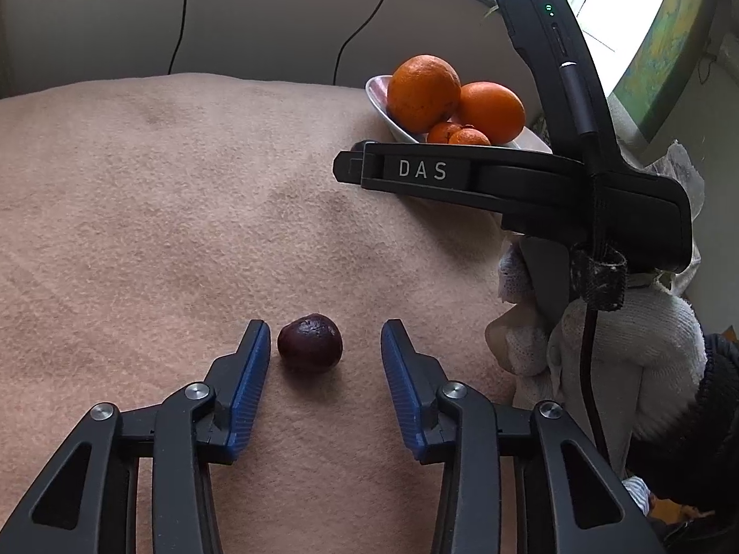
<question>gripper aperture needed for the dark red fruit? Give it in cm. Just the number.</question>
<answer>2.4</answer>
<question>Is the dark red fruit or is the blanket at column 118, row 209 the farther one from the camera?</question>
<answer>blanket</answer>
